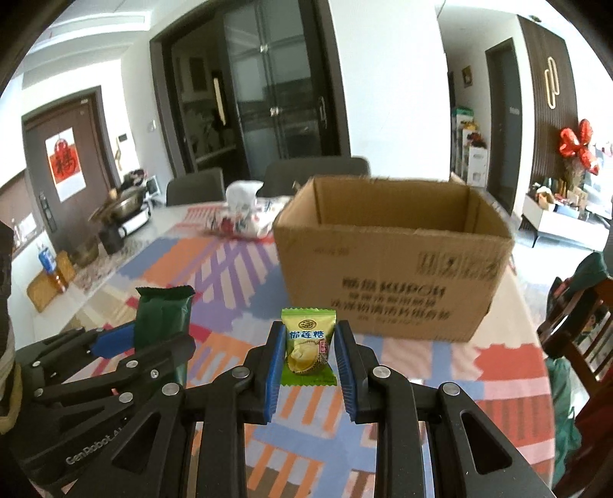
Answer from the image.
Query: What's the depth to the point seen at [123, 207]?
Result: The camera is 694mm from the point seen at [123, 207].
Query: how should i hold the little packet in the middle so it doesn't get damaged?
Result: grip it lightly from both sides so you don't crush what's inside or burst the wrapper.
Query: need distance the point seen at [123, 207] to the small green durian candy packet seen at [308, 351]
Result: 976mm or so.
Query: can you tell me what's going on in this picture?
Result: a black gripper is holding a small packet over a table in what looks like a home dining area. there's an open cardboard box on the table, and another gripper on the left has a dark green packet. chairs, doors and a kitchen counter can be seen in the background.
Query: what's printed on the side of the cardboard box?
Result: it has dark printed lettering and a few small square symbols near the top right.
